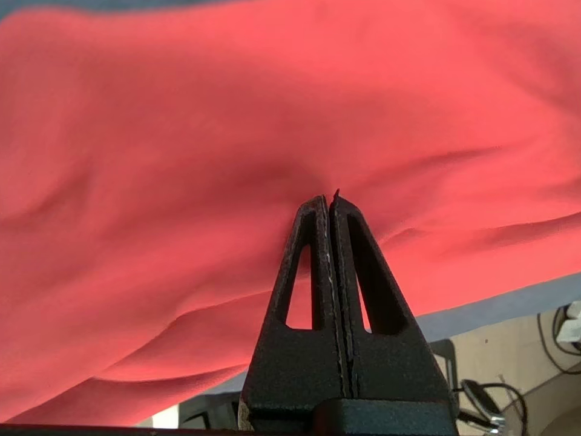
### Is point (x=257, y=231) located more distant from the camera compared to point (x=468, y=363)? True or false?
False.

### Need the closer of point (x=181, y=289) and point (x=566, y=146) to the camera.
Point (x=181, y=289), it seems.

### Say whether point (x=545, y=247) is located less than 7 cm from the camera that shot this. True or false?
False.

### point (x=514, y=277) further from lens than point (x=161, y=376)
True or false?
True.

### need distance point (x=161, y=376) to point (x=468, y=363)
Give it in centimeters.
The distance is about 92.9 cm.

